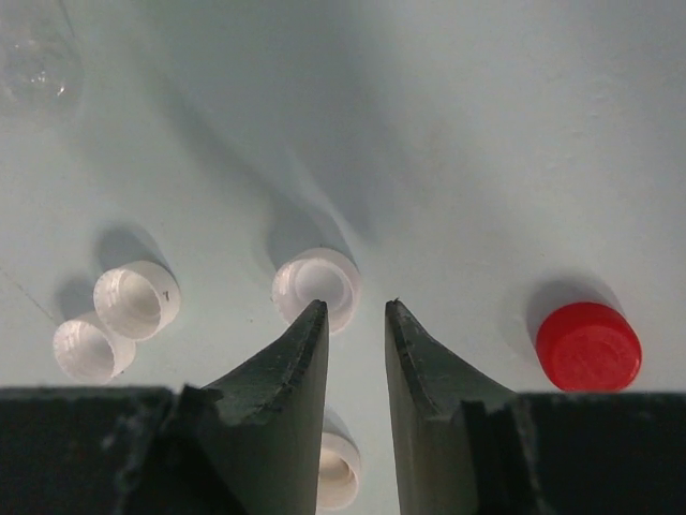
1. Please tell me the depth of the point at 30,81 as seen from the camera.
18.6 cm
2. Please tell me the depth of the point at 470,353 as seen from the camera.
17.0 cm
3. Please tell me the depth of the point at 229,26 as seen from the camera.
16.1 cm
4. Please tell me the depth of the point at 64,483 as seen from the camera.
3.2 cm
5. Please tell me the depth of the point at 460,58 as seen from the camera.
14.6 cm
